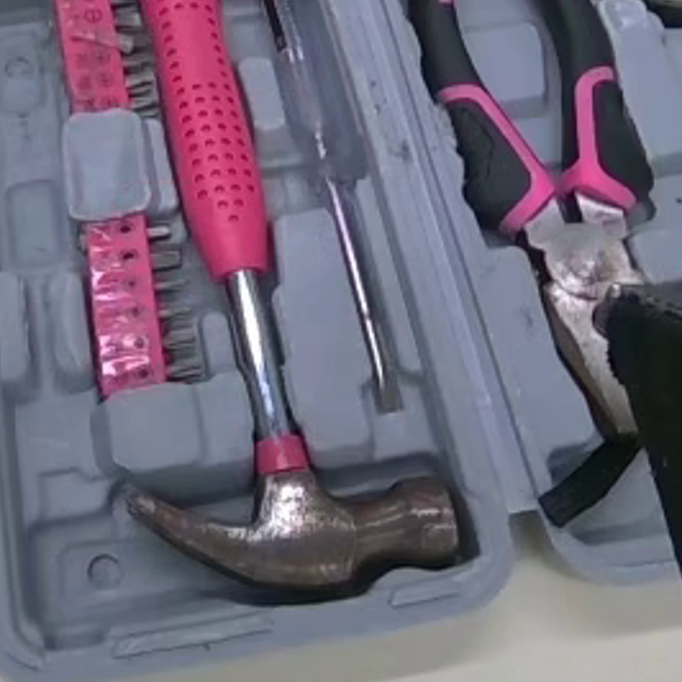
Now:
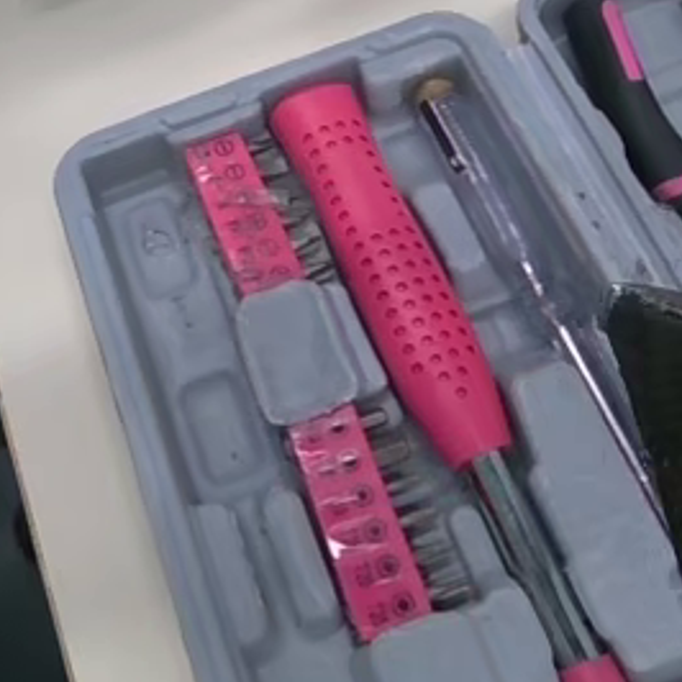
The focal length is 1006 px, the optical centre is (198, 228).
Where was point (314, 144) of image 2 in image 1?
[164, 5]
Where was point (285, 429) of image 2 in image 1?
[83, 224]
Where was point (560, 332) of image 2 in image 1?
[329, 188]
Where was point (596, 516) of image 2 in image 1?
[316, 331]
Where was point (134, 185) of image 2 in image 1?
[9, 17]
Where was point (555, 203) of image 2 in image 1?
[350, 86]
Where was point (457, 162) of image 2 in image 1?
[282, 42]
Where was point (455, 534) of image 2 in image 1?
[203, 331]
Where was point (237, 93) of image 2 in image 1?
out of view
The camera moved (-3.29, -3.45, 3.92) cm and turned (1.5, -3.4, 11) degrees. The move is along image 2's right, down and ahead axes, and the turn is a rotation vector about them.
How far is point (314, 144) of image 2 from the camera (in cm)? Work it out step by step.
Same point in image 1: (164, 5)
Lens distortion: small
Corrected for the turn = (164, 5) rotated by (-1.5, 3.4, -11) degrees = (184, 37)
Disparity in x = 184 − 314 = -130 px
Pixels from centre = 184 − 198 = -14 px
Depth = (focal length × move right − pixels from centre × move ahead) ÷ disparity = (1006 × (-3.29) − (-14) × 3.92) ÷ (-130) = (-3309.74 − (-54.88)) ÷ (-130) = -3254.86 ÷ (-130) = 25.0 cm
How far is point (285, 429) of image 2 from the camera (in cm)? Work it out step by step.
Same point in image 1: (83, 224)
Lens distortion: small
Corrected for the turn = (83, 224) rotated by (-1.5, 3.4, -11) degrees = (147, 266)
Disparity in y = 266 − 429 = -163 px
Pixels from centre = 266 − 228 = 38 px
Depth = (focal length × move down − pixels from centre × move ahead) ÷ disparity = (1006 × (-3.45) − 38 × 3.92) ÷ (-163) = (-3470.7 − 148.96) ÷ (-163) = -3619.66 ÷ (-163) = 22.2 cm
